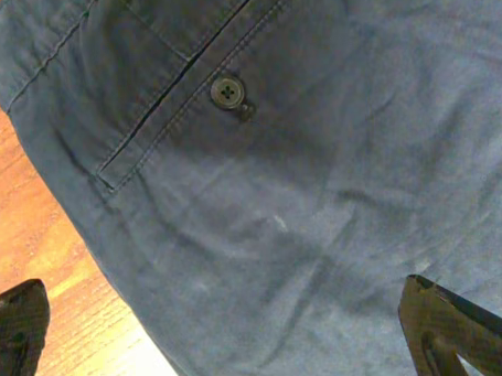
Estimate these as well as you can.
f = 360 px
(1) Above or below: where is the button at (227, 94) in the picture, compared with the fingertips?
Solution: above
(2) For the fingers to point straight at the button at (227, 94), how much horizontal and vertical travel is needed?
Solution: 0.3 centimetres right, 3.7 centimetres up
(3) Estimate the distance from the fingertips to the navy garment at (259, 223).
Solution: about 7.5 centimetres
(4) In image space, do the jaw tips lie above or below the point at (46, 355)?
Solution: above
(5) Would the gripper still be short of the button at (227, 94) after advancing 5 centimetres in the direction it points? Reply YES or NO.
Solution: YES
